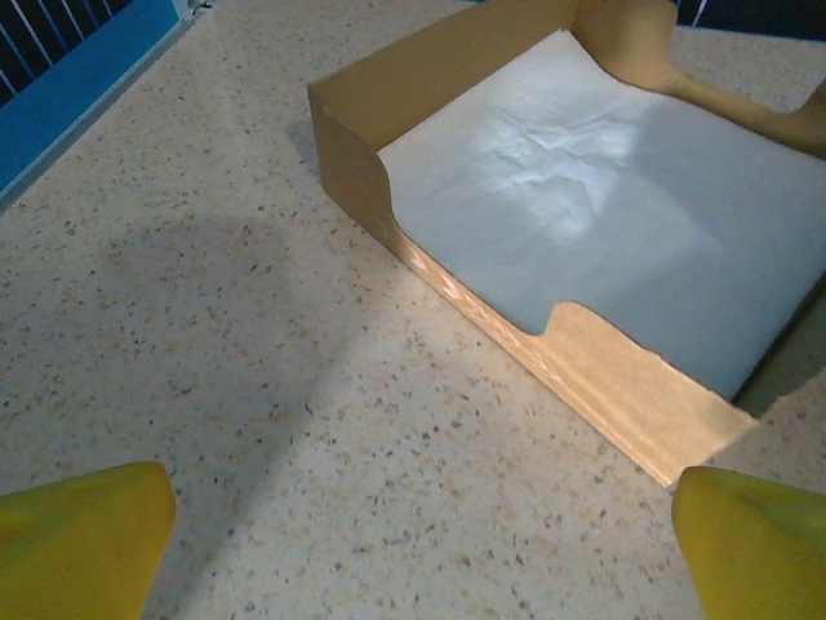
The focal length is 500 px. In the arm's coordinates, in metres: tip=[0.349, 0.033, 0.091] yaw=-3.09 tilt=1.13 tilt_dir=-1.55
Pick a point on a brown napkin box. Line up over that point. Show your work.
Brown napkin box: at (581, 375)
Where the gripper would land: (408, 576)
Error right in the image ≈ 0.057 m
Error up in the image ≈ 0.056 m
Image right, in the arm's axes = (cos(yaw), sin(yaw)) = (cos(-3.09), sin(-3.09)) = (-0.999, -0.052)
Image up, in the arm's axes = (-sin(yaw), cos(yaw)) = (0.052, -0.999)
Move = error right × image right + error up × image up = 0.057 × (-0.999, -0.052) + 0.056 × (0.052, -0.999) = (-0.054, -0.059) m
New position = tip + move = (0.349, 0.033) + (-0.054, -0.059) = (0.295, -0.026) m
Distance to move = √((-0.054)² + (-0.059)²) = 0.080 m
Lined up before moving (within 0.02 m)? 0.080 ≥ 0.02, so no
